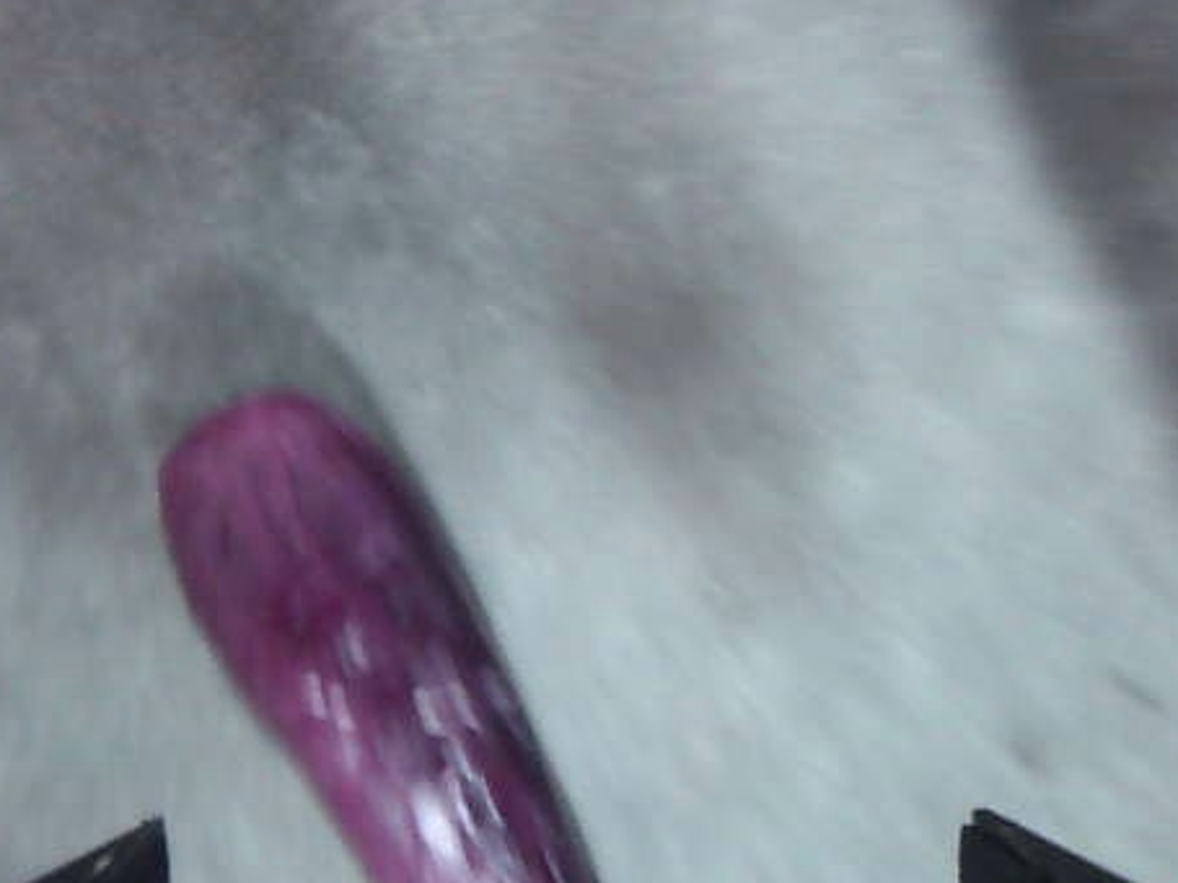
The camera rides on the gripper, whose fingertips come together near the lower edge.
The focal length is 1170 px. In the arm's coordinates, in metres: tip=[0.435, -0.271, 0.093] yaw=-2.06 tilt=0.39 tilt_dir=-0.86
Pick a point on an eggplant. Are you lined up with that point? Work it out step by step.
Eggplant: pixel (405, 798)
Where the gripper would land: (521, 793)
Offset right in the picture: about -0.018 m
Offset up in the picture: about 0.000 m
Picture right, in the arm's axes = (cos(yaw), sin(yaw)) = (cos(-2.06), sin(-2.06)) = (-0.470, -0.883)
Picture up, in the arm's axes = (-sin(yaw), cos(yaw)) = (0.883, -0.470)
Move = offset right * picture right + offset up * picture up = -0.018 * (-0.470, -0.883) + 0.000 * (0.883, -0.470) = (0.008, 0.016) m
Goal = tip + move = (0.435, -0.271) + (0.008, 0.016) = (0.443, -0.255) m
Length of the move = sqrt(0.008^2 + 0.016^2) = 0.018 m
Lined up (within 0.02 m)? 0.018 < 0.02, so yes
